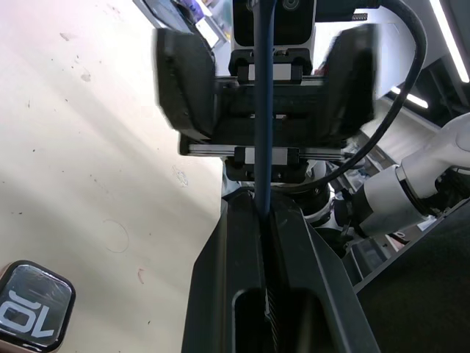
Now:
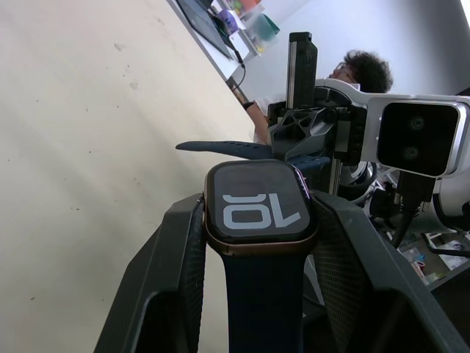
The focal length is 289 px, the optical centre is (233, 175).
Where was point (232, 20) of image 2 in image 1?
[197, 7]
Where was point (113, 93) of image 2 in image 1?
[60, 86]
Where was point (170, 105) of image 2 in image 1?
[129, 96]
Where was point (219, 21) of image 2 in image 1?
[183, 9]
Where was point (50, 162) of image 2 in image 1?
out of view
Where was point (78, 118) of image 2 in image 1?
[17, 115]
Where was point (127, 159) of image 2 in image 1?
[80, 156]
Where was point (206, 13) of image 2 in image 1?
[170, 1]
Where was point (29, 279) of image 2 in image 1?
out of view
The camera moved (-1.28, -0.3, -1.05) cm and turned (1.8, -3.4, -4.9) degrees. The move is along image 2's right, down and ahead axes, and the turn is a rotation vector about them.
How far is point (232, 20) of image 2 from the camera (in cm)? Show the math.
In image 1: (197, 7)
Lens distortion: small
Corrected for the turn = (197, 7) rotated by (-1.8, 3.4, 4.9) degrees = (229, 18)
Parallax in x = 229 - 232 = -3 px, too small to triangulate
Depth ≈ 108.4 cm
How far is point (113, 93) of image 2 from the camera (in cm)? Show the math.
In image 1: (60, 86)
Lens distortion: small
Corrected for the turn = (60, 86) rotated by (-1.8, 3.4, 4.9) degrees = (91, 85)
Parallax in x = 91 - 113 = -22 px
Pixels from centre = 91 - 233 = -142 px
Depth = (focal length · move right - pixels from centre · move ahead) / parallax = (289 · (-1.28) - (-142) · (-1.05)) / (-22) = (-369.92 - 149.1) / (-22) = -519.02 / (-22) = 23.6 cm
